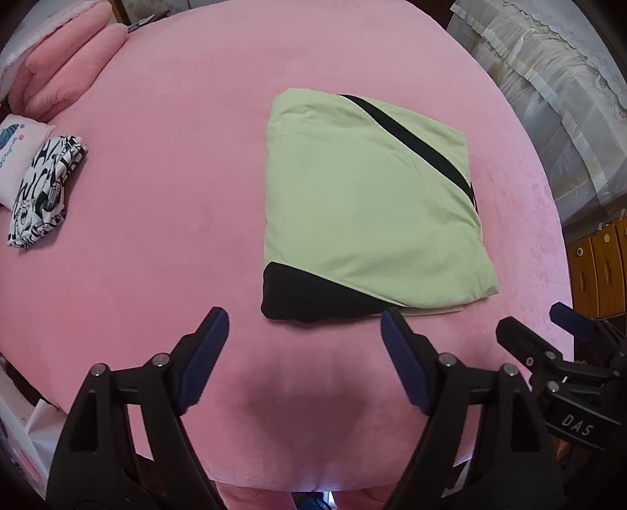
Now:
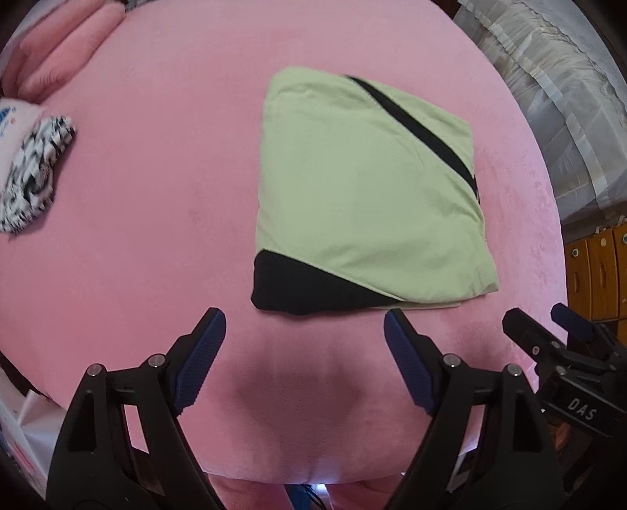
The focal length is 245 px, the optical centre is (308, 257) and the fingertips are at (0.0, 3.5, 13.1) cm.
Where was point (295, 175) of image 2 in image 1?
[299, 191]
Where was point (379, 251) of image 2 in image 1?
[380, 260]
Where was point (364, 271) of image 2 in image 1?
[366, 280]
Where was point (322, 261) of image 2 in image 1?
[326, 272]
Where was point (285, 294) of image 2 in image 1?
[293, 304]
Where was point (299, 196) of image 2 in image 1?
[303, 211]
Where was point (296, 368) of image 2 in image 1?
[304, 375]
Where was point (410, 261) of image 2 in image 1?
[411, 268]
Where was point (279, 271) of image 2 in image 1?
[287, 282]
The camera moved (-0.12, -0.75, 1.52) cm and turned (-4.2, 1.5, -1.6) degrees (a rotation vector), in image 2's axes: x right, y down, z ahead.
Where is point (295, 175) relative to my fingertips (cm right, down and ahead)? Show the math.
Match in image 1: (299, 191)
Lens distortion: small
Without the rotation = (299, 191) rotated by (4.2, -1.5, 1.6) degrees = (294, 171)
Disparity in y = 171 − 175 = -4 px, too small to triangulate
Estimated depth ≈ 27.6 cm
Right of the camera ≈ -1.5 cm
Down from the camera ≈ -9.7 cm
From the fingertips = (right, down, depth) − fingertips = (-1.5, -9.7, 27.6) − (0.0, 3.5, 13.1) = (-1.5, -13.2, 14.5) cm
Between the fingers? no
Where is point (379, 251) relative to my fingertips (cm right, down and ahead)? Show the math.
Match in image 1: (380, 260)
Lens distortion: small
Without the rotation = (380, 260) rotated by (4.2, -1.5, 1.6) degrees = (373, 244)
Disparity in y = 244 − 251 = -7 px, too small to triangulate
Estimated depth ≈ 26.3 cm
Right of the camera ≈ 7.8 cm
Down from the camera ≈ -0.7 cm
From the fingertips = (right, down, depth) − fingertips = (7.8, -0.7, 26.3) − (0.0, 3.5, 13.1) = (7.8, -4.2, 13.2) cm
Between the fingers? no
